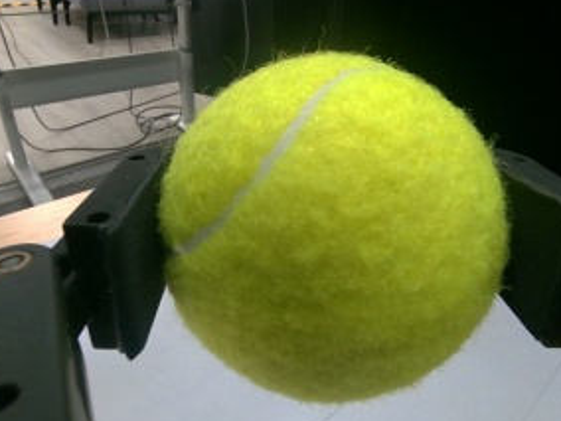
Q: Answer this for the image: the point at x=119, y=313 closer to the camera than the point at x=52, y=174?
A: Yep.
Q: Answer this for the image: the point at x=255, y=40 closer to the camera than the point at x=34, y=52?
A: Yep.
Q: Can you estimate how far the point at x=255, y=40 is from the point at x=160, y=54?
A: About 0.47 m.
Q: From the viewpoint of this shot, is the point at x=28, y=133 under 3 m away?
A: Yep.
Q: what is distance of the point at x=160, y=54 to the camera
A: About 2.04 m.
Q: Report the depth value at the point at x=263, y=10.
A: About 1.85 m.
